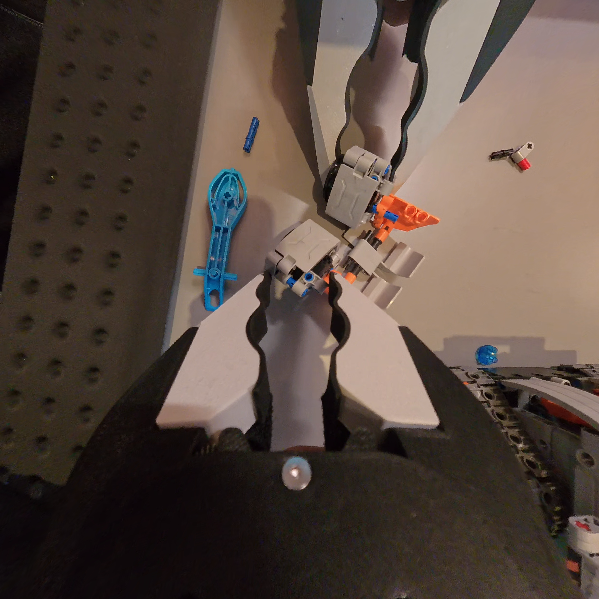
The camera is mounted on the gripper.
Relative to the camera, point (505,462) sits at a depth of 2.2 in.
Point (428,104) has a depth from the camera of 5.1 in.
The distance between the lens and point (283,375) is 7.3 in.
